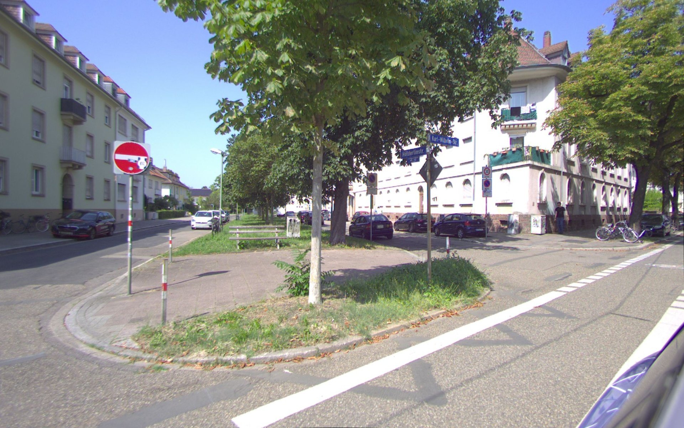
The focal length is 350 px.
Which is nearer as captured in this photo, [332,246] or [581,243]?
[332,246]

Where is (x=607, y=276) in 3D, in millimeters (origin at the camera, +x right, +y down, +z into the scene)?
(6400, 1509, 8386)

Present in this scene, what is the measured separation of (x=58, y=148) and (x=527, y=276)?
2868cm

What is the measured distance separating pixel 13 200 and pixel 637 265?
28.1 metres

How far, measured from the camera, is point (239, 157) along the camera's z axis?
20926mm

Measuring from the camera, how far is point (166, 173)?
7642 centimetres

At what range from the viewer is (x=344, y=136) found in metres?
12.4

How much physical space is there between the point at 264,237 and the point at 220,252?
1.60 meters

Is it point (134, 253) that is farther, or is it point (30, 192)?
point (30, 192)

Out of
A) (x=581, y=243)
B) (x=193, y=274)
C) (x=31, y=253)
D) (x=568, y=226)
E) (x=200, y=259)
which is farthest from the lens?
(x=568, y=226)

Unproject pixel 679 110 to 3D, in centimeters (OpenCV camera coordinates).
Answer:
(1555, -433, 1609)

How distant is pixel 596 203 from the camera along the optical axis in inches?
1126

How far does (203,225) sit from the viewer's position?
92.0ft

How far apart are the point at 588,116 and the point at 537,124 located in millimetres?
7098

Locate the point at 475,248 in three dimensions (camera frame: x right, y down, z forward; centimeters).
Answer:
(558, 149, 1426)

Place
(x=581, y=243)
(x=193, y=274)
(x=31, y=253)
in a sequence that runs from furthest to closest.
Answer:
(x=581, y=243)
(x=31, y=253)
(x=193, y=274)

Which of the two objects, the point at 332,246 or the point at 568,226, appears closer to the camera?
the point at 332,246

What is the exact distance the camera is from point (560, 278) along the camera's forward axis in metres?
8.35

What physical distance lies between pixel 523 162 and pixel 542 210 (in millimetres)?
3135

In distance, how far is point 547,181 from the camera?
2185 cm

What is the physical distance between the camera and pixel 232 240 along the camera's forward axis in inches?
526

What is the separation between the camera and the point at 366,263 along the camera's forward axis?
9.86 metres

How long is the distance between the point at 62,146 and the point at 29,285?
22051mm
